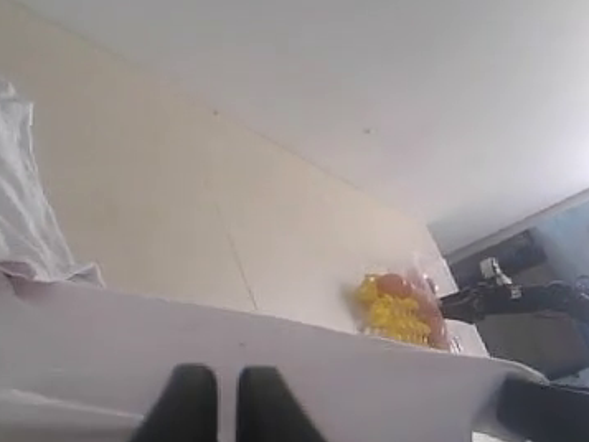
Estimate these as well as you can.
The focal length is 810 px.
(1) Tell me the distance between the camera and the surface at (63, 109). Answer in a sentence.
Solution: The camera's distance to the surface at (63, 109) comes out to 2.5 ft.
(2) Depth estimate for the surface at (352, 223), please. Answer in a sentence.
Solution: From the lens, the surface at (352, 223) is about 5.0 ft away.
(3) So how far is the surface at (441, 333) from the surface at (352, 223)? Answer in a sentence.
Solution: The distance of the surface at (441, 333) from the surface at (352, 223) is about 0.9 ft.
